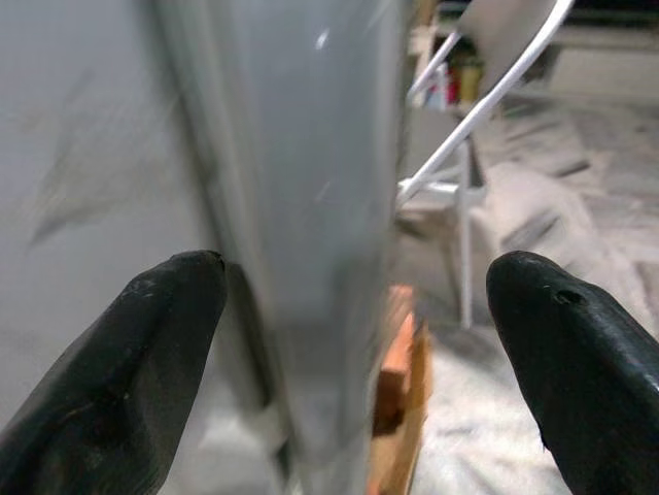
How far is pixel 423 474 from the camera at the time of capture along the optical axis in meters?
0.83

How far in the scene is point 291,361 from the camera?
0.433 ft

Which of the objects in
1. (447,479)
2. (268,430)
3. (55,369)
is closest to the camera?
(55,369)

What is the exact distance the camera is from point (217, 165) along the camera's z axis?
0.300 feet

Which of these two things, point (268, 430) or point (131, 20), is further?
point (268, 430)

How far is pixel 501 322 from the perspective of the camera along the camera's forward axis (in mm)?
96

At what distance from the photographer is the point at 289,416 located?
6.17 inches

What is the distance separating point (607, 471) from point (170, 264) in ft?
0.27

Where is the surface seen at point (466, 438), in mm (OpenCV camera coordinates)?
(276, 396, 867)

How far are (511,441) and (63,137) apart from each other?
3.210ft

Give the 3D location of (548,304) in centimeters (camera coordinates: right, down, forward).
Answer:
(3.9, 1.0, 7.5)

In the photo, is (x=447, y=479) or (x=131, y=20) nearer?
(x=131, y=20)

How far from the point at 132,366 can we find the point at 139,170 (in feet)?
0.17

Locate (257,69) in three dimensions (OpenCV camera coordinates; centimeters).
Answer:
(-1.4, -3.2, 7.6)

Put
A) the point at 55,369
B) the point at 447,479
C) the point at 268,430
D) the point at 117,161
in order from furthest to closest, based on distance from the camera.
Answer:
the point at 447,479 > the point at 268,430 > the point at 117,161 > the point at 55,369

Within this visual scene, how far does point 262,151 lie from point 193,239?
0.04m

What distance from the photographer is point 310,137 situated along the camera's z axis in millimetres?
85

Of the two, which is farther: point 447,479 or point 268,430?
point 447,479

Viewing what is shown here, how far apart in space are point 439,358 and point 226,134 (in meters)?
0.95

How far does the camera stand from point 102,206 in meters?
0.10

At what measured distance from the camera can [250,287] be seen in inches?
4.37

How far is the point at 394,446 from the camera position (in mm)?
840

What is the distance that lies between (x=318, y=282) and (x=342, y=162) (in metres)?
0.03
